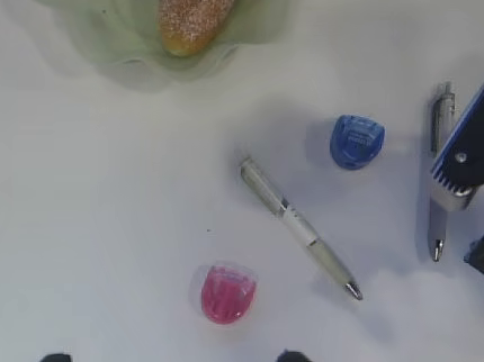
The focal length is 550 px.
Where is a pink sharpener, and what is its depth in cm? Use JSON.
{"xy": [231, 284], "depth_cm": 41.0}
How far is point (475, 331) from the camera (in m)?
0.41
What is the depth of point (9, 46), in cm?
46.8
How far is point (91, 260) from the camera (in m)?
0.43
